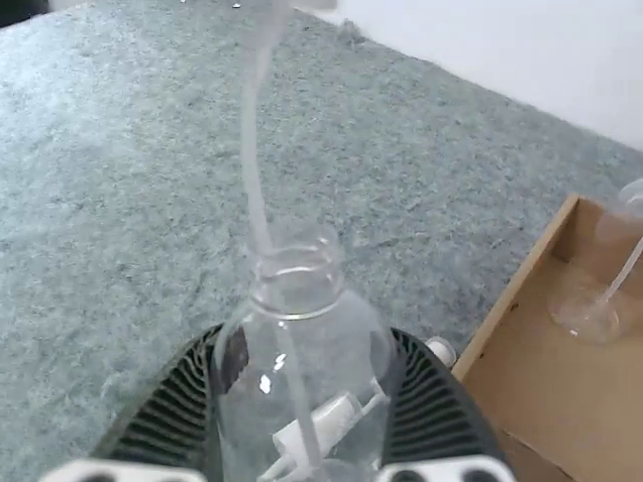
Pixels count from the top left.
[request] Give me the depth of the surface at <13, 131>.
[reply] 36.1cm.
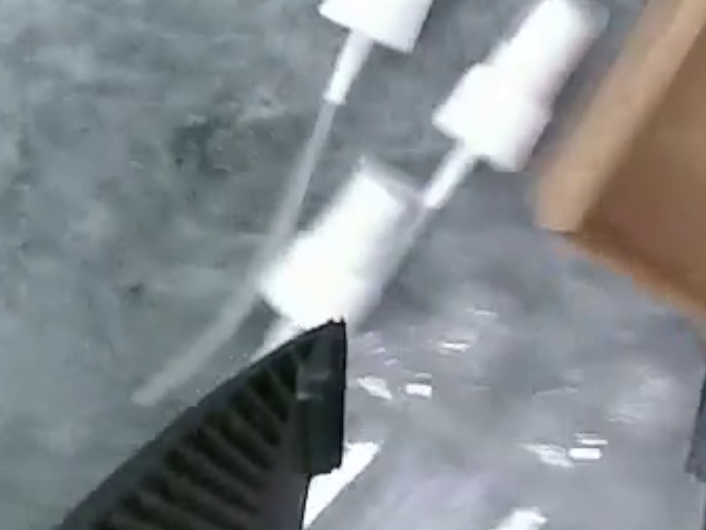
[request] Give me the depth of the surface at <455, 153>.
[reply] 22.8cm.
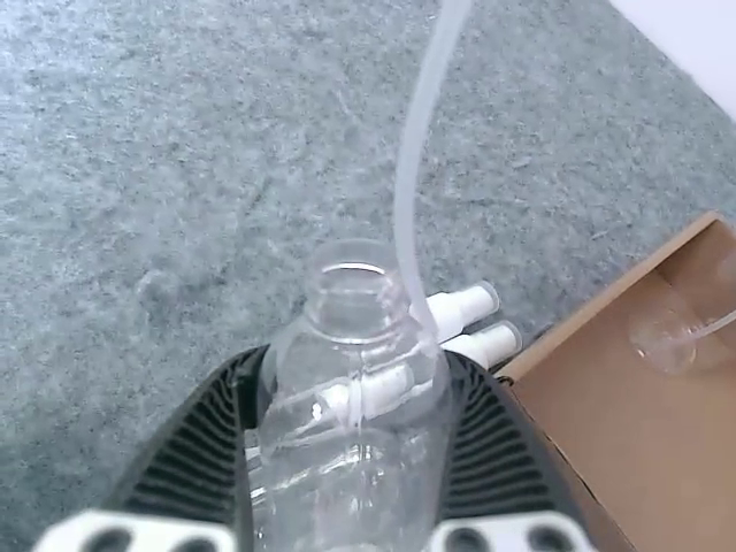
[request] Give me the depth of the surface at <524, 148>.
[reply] 31.4cm.
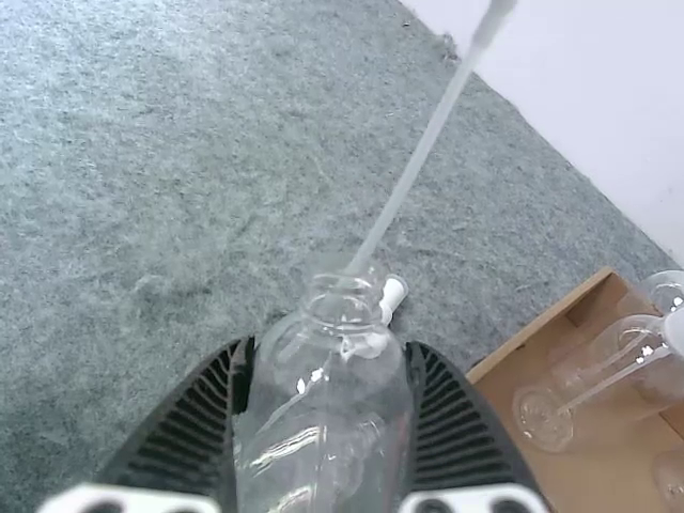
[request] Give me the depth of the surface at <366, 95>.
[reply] 41.3cm.
